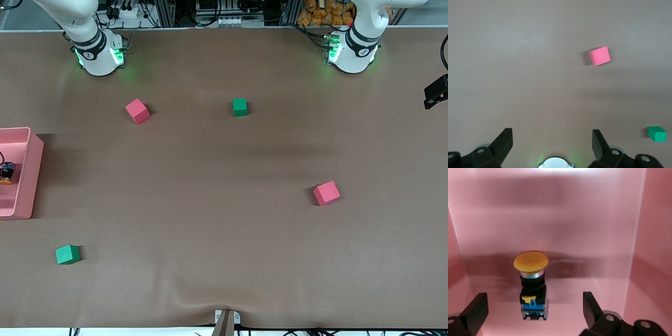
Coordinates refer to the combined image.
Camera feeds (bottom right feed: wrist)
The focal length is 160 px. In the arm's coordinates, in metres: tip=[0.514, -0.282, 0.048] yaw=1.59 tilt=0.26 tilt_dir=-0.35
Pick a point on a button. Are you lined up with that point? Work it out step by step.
Button: pixel (532, 282)
Spot straight below the gripper: (538, 283)
Error right in the picture ≈ -0.007 m
Error up in the picture ≈ 0.002 m
Picture right, in the arm's axes = (cos(yaw), sin(yaw)) = (cos(1.59), sin(1.59)) = (-0.019, 1.000)
Picture up, in the arm's axes = (-sin(yaw), cos(yaw)) = (-1.000, -0.019)
Move = error right · picture right + error up · picture up = -0.007 · (-0.019, 1.000) + 0.002 · (-1.000, -0.019) = (-0.002, -0.007) m
Goal = tip + move = (0.514, -0.282) + (-0.002, -0.007) = (0.512, -0.289) m
Distance to move = √((-0.002)² + (-0.007)²) = 0.007 m
Lined up (within 0.02 m)? 0.007 < 0.02, so yes
